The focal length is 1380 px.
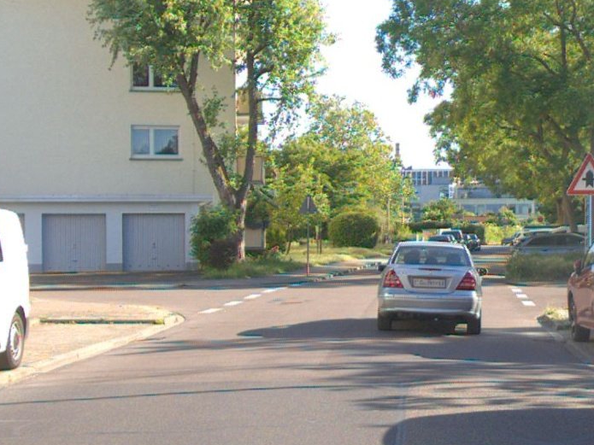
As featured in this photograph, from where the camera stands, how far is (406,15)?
4822 cm

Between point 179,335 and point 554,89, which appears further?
point 554,89

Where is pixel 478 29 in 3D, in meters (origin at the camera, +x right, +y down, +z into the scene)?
(6.02, -6.11, 45.58)

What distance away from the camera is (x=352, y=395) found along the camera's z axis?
44.1ft

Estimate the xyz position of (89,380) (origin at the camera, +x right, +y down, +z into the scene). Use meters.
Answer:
(-2.34, 1.72, 15.97)

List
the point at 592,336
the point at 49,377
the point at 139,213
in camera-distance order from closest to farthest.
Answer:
the point at 49,377, the point at 592,336, the point at 139,213

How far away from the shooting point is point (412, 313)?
69.4 feet

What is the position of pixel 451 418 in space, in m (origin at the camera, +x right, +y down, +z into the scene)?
(1.33, 1.61, 11.79)

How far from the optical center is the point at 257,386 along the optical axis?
14.6 meters

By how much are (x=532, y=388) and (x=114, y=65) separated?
46899mm

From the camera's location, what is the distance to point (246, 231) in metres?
60.1

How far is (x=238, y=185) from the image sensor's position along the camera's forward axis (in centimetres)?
5813

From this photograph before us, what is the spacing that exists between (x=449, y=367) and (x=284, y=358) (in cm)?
244

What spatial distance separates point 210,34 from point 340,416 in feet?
161

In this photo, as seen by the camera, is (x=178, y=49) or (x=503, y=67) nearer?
(x=503, y=67)

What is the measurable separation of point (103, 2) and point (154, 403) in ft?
135

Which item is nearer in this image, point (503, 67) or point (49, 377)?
point (49, 377)

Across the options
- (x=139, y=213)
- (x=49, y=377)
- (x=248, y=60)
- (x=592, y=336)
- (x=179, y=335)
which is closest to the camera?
(x=49, y=377)

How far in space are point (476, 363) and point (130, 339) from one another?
281 inches

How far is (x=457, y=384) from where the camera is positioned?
14516 millimetres

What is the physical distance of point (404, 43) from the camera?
48.4m

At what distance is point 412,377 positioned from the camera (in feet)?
50.2

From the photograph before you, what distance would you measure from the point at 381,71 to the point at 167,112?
1303cm
